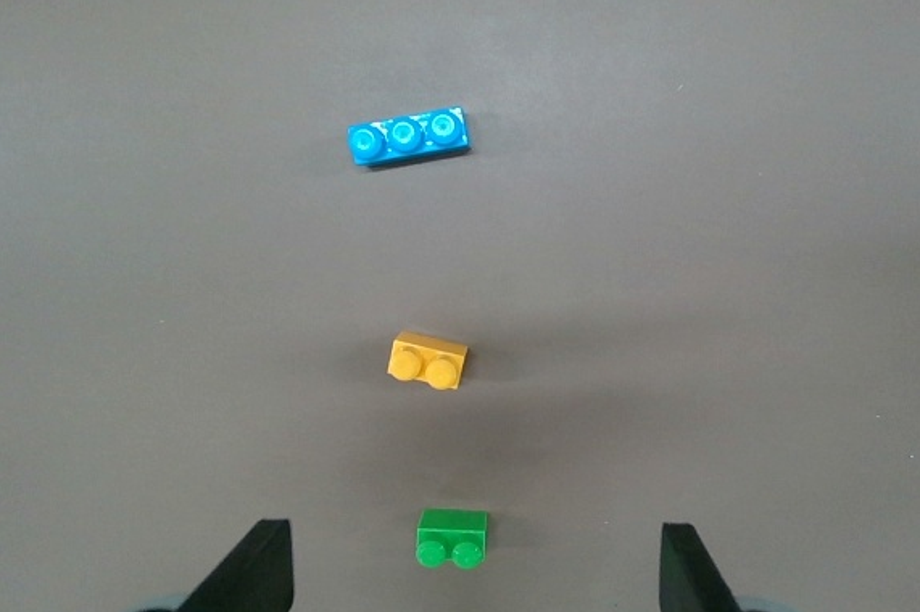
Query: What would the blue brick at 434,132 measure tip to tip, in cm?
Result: Roughly 9.3 centimeters.
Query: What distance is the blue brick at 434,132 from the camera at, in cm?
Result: Depth: 49.3 centimeters.
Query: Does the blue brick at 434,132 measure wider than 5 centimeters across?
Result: No.
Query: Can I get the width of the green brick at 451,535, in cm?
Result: I'd say 6.2 centimeters.
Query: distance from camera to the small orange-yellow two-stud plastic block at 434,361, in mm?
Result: 530 millimeters from the camera.
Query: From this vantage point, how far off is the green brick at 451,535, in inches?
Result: The green brick at 451,535 sits about 22.4 inches away.
